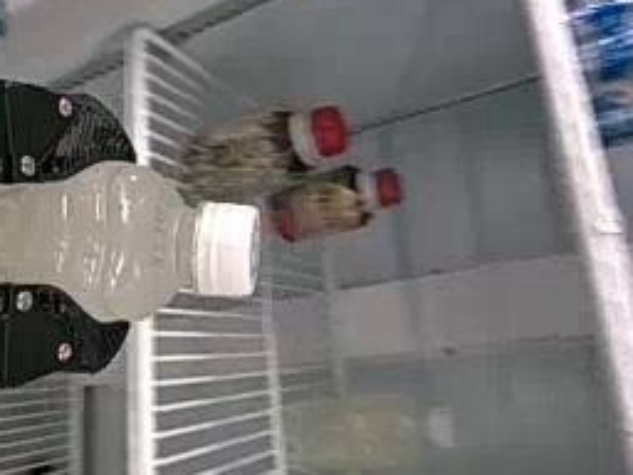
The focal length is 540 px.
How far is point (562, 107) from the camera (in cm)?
25.8
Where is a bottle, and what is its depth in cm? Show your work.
Location: (330, 204)
Opposite edges: (274, 224), (400, 179)
Size in the image = √((400 − 274)² + (224 − 179)²) = 134 px
Physical size ≈ 13.1 cm
Distance = focal length × physical size / size in the image = 540 × 13.1 / 134 = 52.8 cm
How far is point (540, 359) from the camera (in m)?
0.563
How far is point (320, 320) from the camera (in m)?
0.661
